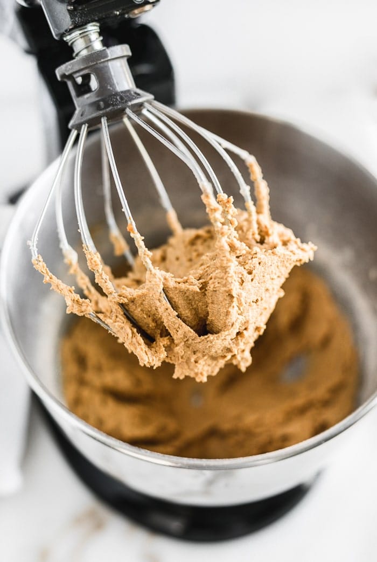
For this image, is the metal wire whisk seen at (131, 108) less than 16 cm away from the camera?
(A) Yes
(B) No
(B) No
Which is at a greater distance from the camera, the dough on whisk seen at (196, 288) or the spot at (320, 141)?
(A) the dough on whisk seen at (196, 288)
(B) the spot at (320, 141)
(B) the spot at (320, 141)
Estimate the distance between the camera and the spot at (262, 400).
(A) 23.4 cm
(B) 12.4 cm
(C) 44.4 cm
(C) 44.4 cm
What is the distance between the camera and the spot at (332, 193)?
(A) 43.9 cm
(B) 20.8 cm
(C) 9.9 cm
(A) 43.9 cm
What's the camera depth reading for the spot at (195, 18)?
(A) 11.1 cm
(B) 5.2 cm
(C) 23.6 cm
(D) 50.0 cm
(D) 50.0 cm
